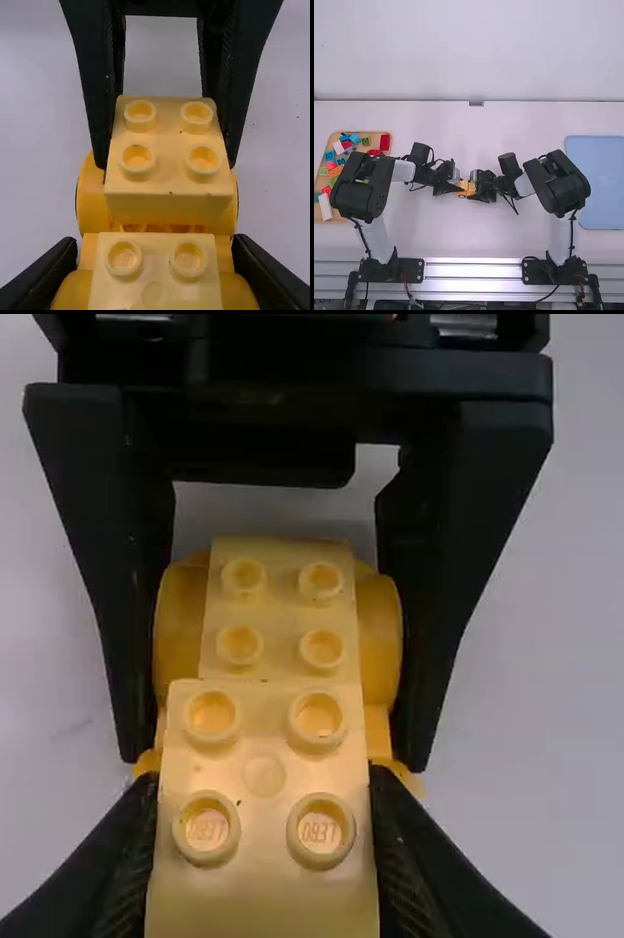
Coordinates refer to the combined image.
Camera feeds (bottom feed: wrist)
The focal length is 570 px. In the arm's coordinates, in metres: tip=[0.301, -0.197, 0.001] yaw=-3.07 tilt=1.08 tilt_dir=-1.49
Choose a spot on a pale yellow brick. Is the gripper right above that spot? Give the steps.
Pale yellow brick: at (265, 881)
Going straight down, the gripper lands at: (265, 801)
Gap right in the picture ~ 0.000 m
Gap up in the picture ~ -0.014 m
Picture right, in the arm's axes = (cos(yaw), sin(yaw)) = (cos(-3.07), sin(-3.07)) = (-0.997, -0.072)
Picture up, in the arm's axes = (-sin(yaw), cos(yaw)) = (0.072, -0.997)
Move = gap right * picture right + gap up * picture up = 0.000 * (-0.997, -0.072) + (-0.014) * (0.072, -0.997) = (-0.001, 0.014) m
New position = tip + move = (0.301, -0.197) + (-0.001, 0.014) = (0.300, -0.183) m
Length of the move = sqrt((-0.001)**2 + 0.014**2) = 0.014 m
Lined up (within 0.02 m)? 0.014 < 0.02, so yes
